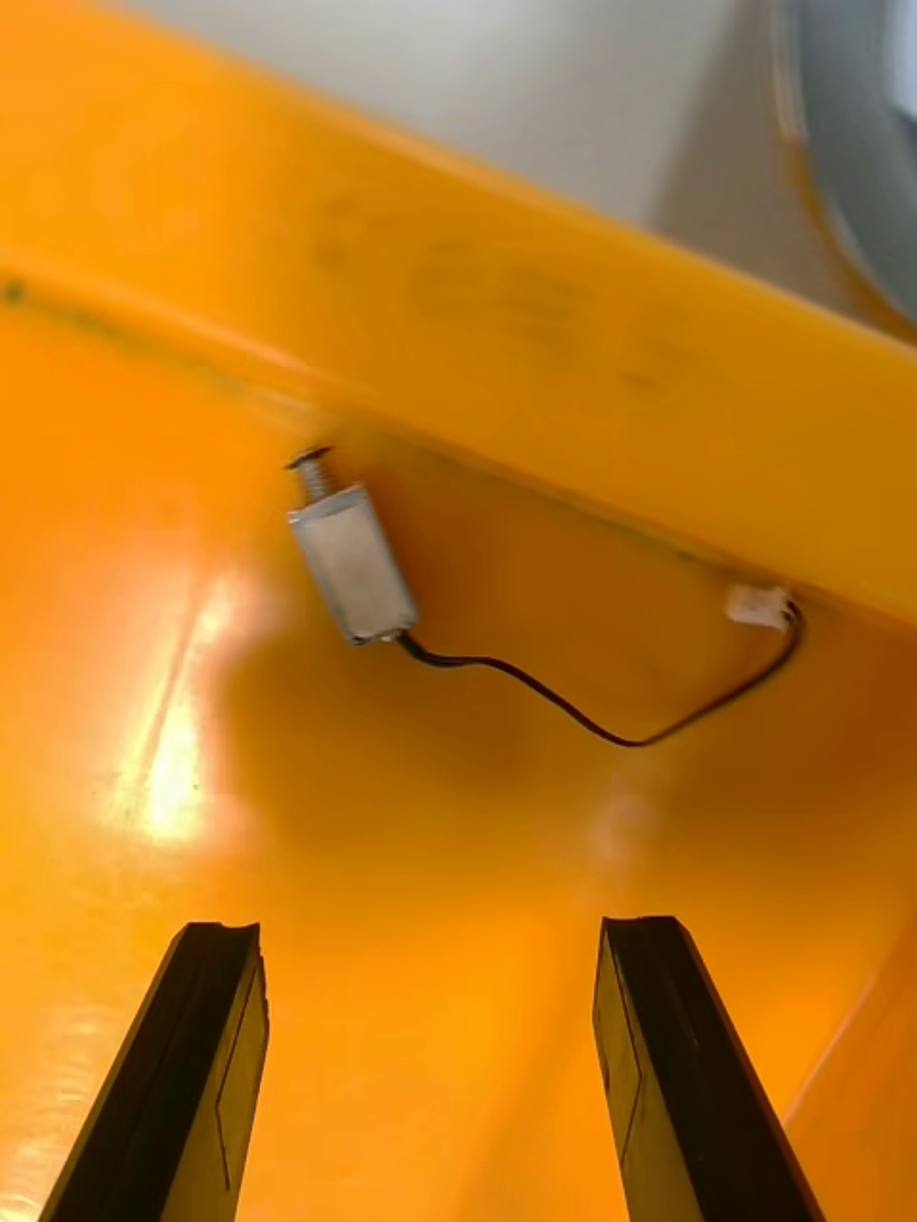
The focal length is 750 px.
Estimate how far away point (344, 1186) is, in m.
0.146
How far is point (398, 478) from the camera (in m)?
0.112
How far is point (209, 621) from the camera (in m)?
0.117
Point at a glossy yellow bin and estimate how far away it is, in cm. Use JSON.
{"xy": [180, 281], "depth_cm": 4.4}
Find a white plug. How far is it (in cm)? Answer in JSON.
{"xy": [744, 604], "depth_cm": 11.7}
